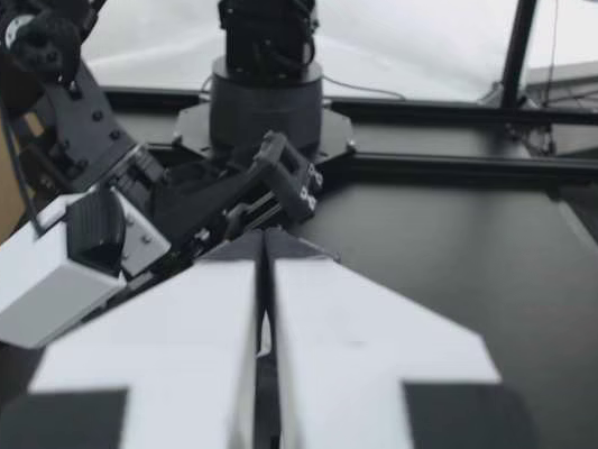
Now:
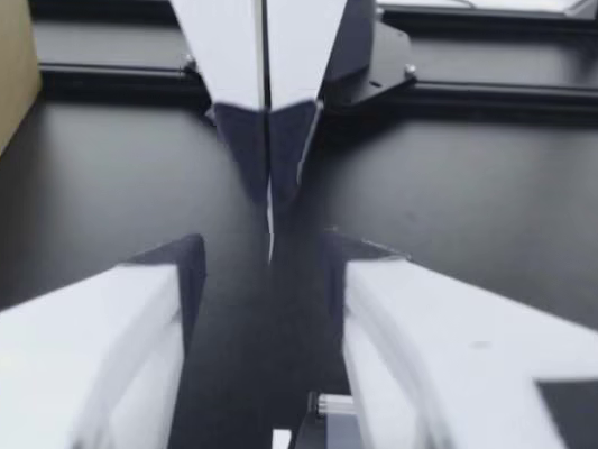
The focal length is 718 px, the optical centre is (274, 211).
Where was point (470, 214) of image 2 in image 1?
[398, 248]
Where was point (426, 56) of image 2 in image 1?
[366, 135]
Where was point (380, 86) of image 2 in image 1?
[327, 156]
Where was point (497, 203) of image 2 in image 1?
[419, 241]
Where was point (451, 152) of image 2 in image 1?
[384, 205]
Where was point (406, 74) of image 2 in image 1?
[348, 147]
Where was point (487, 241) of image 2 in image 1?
[410, 267]
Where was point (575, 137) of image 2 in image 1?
[481, 194]
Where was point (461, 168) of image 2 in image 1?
[392, 217]
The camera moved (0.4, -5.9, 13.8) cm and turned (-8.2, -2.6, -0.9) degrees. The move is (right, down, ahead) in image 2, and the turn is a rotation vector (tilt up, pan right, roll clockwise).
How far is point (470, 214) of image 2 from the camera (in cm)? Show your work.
In image 1: (398, 248)
Lens distortion: small
Without the rotation = (398, 248) rotated by (8.2, 2.6, 0.9) degrees = (432, 147)
Shift in y = 147 − 214 = -67 px
Pixels from centre = 147 − 211 = -64 px
Depth = (focal length × move down − pixels from centre × move ahead) / shift = (718 × (-5.9) − (-64) × 13.8) / (-67) = (-4236.2 − (-883.2)) / (-67) = -3353 / (-67) = 50.0 cm
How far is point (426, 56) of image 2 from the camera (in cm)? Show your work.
In image 1: (366, 135)
Lens distortion: small
Without the rotation = (366, 135) rotated by (8.2, 2.6, 0.9) degrees = (404, 30)
Shift in y = 30 − 56 = -26 px
Pixels from centre = 30 − 211 = -181 px
Depth = (focal length × move down − pixels from centre × move ahead) / shift = (718 × (-5.9) − (-181) × 13.8) / (-26) = (-4236.2 − (-2497.8)) / (-26) = -1738.4 / (-26) = 66.9 cm
